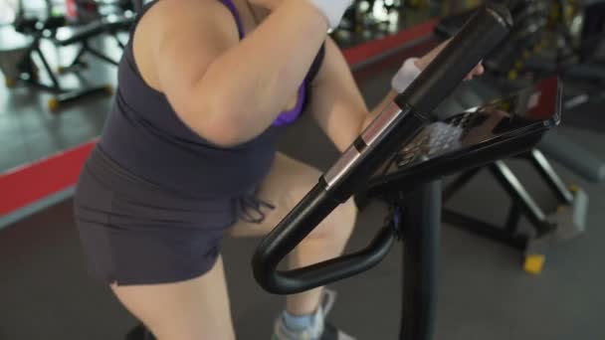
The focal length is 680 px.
### Along the viewing direction, how far away is the grey shorts at (x=147, y=226)? Roughly is fine.
Close to 1.4 m.

### Is the curved handlebar grip at (x=297, y=235) in front of the spot at pixel (x=118, y=205), as seen from the camera?
Yep

### How far away does the spot at pixel (x=161, y=165) sit from the point where this was shot? Roughly is fine.
About 1.4 m from the camera.

### If you stretched a string from the grey shorts at (x=147, y=226) straight to the spot at pixel (x=345, y=119), how long would it be? Roughly is fine.
Best guess: 0.5 m.

### how far is it the curved handlebar grip at (x=297, y=235) to the spot at pixel (x=324, y=239)
Roughly is fine.
Somewhere around 0.6 m.

### What is the distance between the camera and the spot at pixel (x=345, y=119)? Roughly is fine.
1.6 m from the camera.

